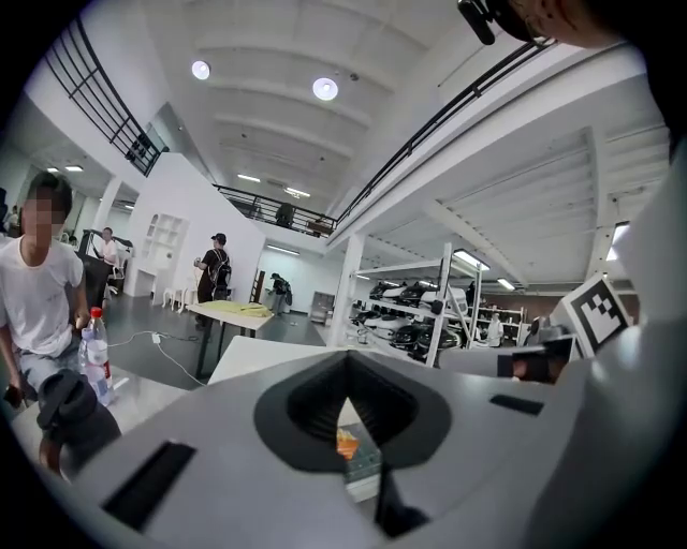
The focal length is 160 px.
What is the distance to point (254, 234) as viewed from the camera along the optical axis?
3127mm

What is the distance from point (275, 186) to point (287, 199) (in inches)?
28.21

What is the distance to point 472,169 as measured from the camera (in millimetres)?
1025

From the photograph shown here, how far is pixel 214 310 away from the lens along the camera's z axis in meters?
1.188

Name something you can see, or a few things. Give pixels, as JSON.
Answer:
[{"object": "orange glow", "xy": [346, 443]}]

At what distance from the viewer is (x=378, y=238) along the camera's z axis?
3650 mm

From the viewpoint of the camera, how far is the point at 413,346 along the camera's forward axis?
1277 mm

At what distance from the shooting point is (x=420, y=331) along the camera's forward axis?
133.4 cm

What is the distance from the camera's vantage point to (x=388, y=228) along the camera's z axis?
3043 millimetres

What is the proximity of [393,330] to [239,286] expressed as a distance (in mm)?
2914

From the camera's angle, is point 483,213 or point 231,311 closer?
point 231,311

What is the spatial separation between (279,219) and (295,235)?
0.755 m

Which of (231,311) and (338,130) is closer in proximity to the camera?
(231,311)

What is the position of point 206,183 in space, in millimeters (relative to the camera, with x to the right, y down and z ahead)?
(-2948, -1911, 2598)

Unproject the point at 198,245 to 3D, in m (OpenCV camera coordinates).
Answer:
(-2.907, -0.545, 2.564)

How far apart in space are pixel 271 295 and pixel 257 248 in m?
1.924

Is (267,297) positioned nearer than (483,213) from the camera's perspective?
No

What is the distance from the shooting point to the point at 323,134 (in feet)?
11.880
